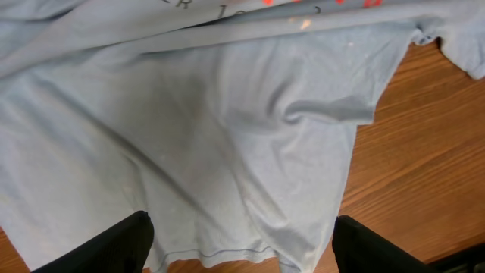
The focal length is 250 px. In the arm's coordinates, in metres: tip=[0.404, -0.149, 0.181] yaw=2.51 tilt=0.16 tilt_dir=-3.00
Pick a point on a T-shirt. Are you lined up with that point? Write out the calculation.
T-shirt: pixel (186, 105)
Going straight down, the gripper lands at: (223, 110)
Offset right in the picture ~ -0.040 m
Offset up in the picture ~ 0.007 m
Picture right, in the arm's axes = (cos(yaw), sin(yaw)) = (cos(2.51), sin(2.51)) = (-0.807, 0.590)
Picture up, in the arm's axes = (-sin(yaw), cos(yaw)) = (-0.590, -0.807)
Move = offset right * picture right + offset up * picture up = -0.040 * (-0.807, 0.590) + 0.007 * (-0.590, -0.807) = (0.028, -0.029) m
New position = tip + move = (0.404, -0.149) + (0.028, -0.029) = (0.432, -0.178) m
Distance to move = sqrt(0.028**2 + (-0.029)**2) = 0.040 m
Lined up (within 0.02 m)? 0.040 >= 0.02, so no
